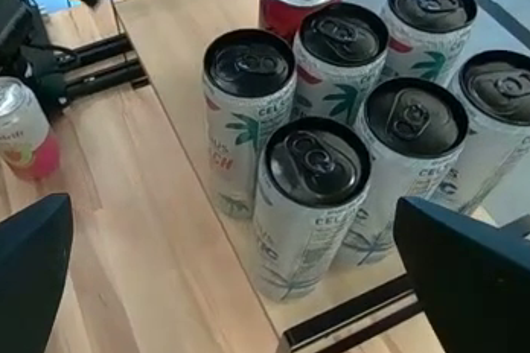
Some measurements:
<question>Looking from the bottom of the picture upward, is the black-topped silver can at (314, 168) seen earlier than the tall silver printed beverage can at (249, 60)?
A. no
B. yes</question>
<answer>B</answer>
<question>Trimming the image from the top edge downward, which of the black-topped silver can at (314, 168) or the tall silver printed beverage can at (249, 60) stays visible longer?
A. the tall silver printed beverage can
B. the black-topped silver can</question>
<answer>B</answer>
